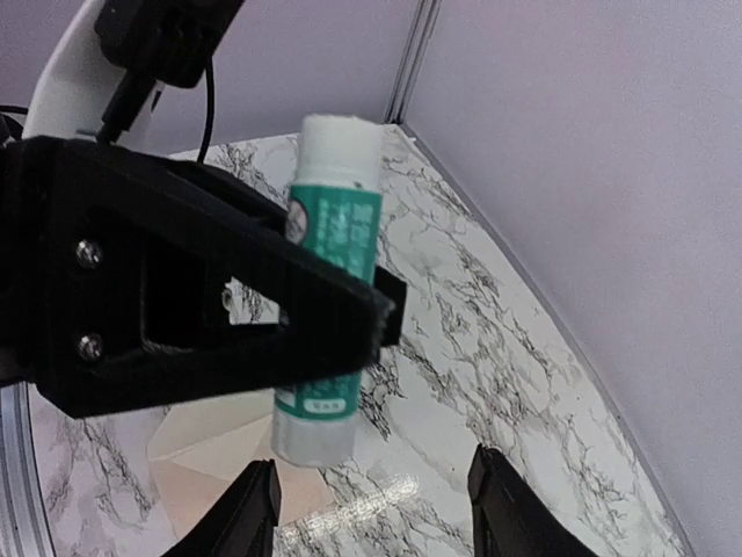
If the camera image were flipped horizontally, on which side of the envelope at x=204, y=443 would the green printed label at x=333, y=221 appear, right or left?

Left

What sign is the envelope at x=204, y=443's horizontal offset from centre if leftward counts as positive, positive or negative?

Positive

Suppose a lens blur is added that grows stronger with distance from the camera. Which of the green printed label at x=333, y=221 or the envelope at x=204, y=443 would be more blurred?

The envelope

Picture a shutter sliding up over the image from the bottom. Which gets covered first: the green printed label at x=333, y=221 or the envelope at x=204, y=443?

The envelope

